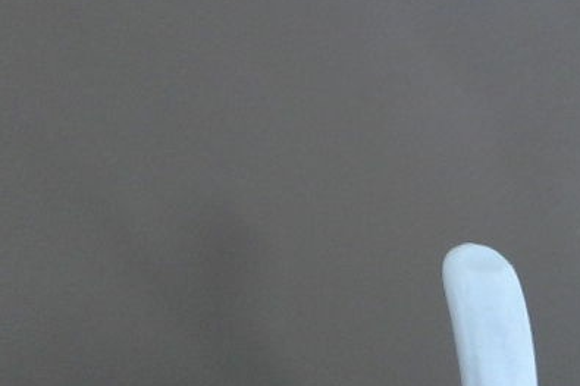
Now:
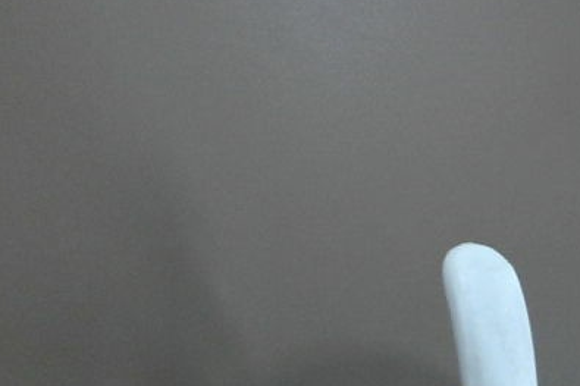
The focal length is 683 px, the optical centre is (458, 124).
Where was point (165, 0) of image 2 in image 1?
out of view
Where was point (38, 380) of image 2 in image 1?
[527, 25]
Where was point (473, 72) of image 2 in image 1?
out of view
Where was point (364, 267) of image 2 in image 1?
out of view
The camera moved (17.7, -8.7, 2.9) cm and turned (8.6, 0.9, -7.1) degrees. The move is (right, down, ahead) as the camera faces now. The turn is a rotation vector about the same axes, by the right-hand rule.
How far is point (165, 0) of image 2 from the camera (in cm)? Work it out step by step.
Match in image 1: out of view, so can't triangulate
Estimated depth ≈ 29.7 cm
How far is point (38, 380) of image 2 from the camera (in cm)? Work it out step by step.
Match in image 1: (527, 25)
Lens distortion: small
Corrected for the turn = (527, 25) rotated by (-8.6, -0.9, 7.1) degrees = (521, 137)
Disparity in x = 521 - 38 = 483 px
Pixels from centre = 521 - 458 = 63 px
Depth = (focal length · move right - pixels from centre · move ahead) / disparity = (683 · 17.7 - 63 · 2.9) / 483 = (12089.1 - 182.7) / 483 = 11906.4 / 483 = 24.7 cm
